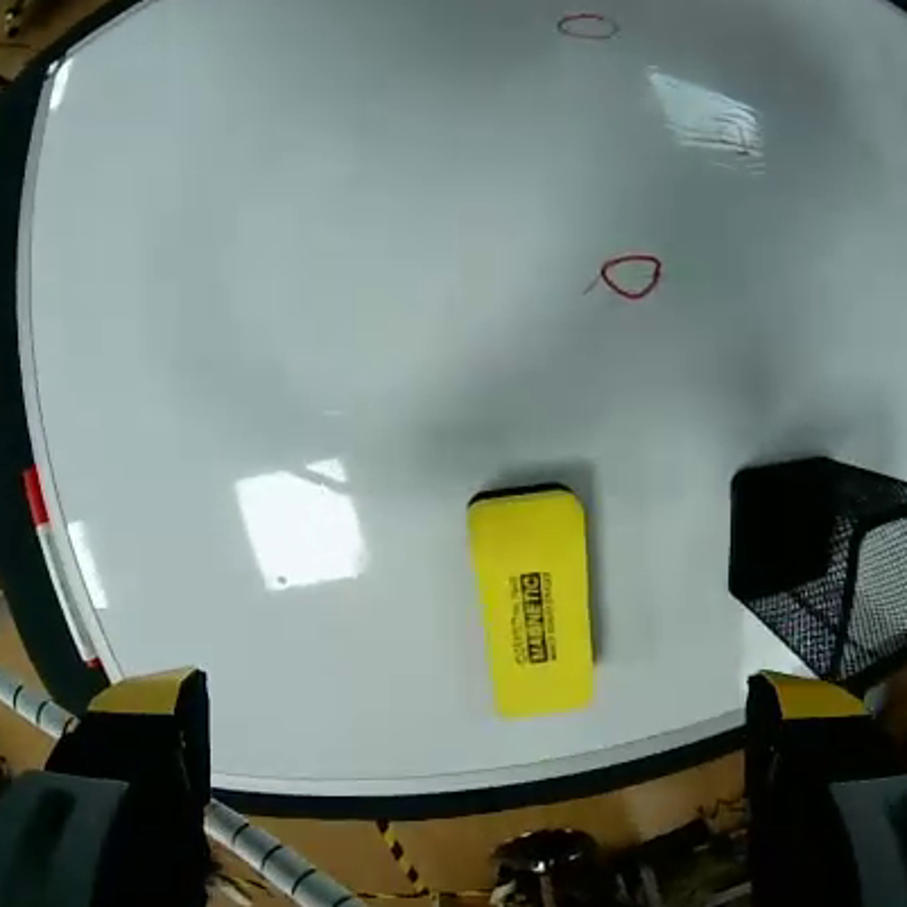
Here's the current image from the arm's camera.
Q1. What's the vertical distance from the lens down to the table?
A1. 8 inches

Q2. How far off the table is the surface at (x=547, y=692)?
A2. 1 inch

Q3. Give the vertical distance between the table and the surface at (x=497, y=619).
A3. 1 inch

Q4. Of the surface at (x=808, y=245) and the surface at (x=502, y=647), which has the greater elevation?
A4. the surface at (x=502, y=647)

